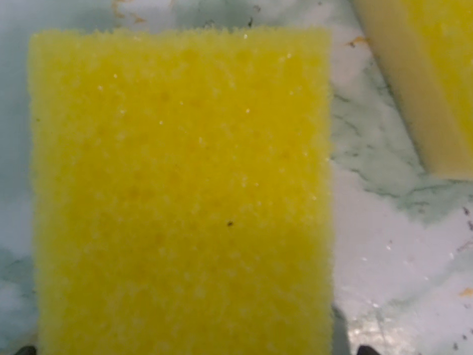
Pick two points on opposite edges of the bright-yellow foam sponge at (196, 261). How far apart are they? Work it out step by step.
Real size: about 6.9 cm
Opposite edges: (35, 265), (330, 259)
Size in the image = sqrt((330 - 35)^2 + (265 - 259)^2) = 295 px
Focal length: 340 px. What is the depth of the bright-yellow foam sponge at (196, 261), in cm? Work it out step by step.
Distance = focal length * real size / size in the image = 340 * 6.9 / 295 = 8.0 cm
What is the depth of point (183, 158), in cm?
7.7
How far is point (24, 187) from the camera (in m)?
0.097
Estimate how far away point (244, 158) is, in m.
0.077
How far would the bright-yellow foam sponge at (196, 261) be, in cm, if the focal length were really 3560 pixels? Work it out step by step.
Distance = focal length * real size / size in the image = 3560 * 6.9 / 295 = 83.3 cm
